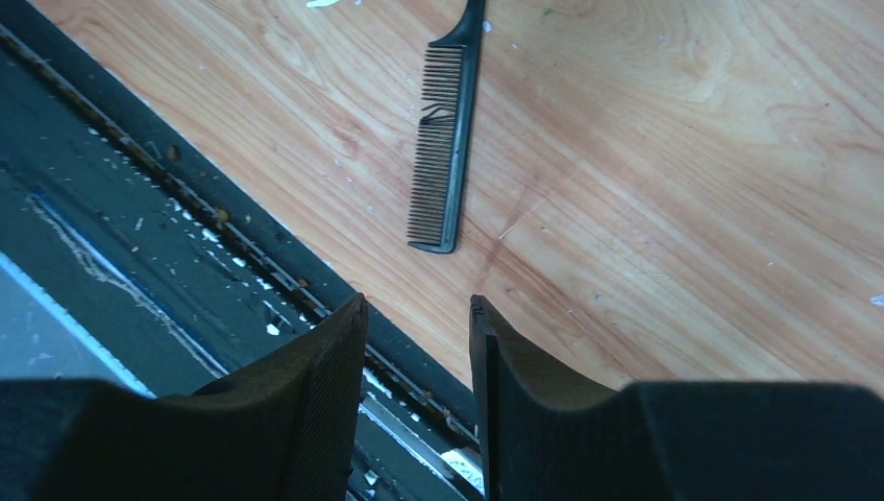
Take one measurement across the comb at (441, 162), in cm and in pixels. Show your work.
Physical size: about 10.1 cm
Edges: (432, 251), (456, 26)
Size in the image = sqrt((456 - 432)^2 + (251 - 26)^2) = 226 px
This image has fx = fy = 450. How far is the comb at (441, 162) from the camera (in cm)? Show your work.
Distance = focal length * physical size / size in the image = 450 * 10.1 / 226 = 20.1 cm
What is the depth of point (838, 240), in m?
0.171
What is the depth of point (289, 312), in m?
0.249
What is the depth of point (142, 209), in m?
0.263
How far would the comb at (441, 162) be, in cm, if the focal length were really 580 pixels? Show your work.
Distance = focal length * physical size / size in the image = 580 * 10.1 / 226 = 25.9 cm
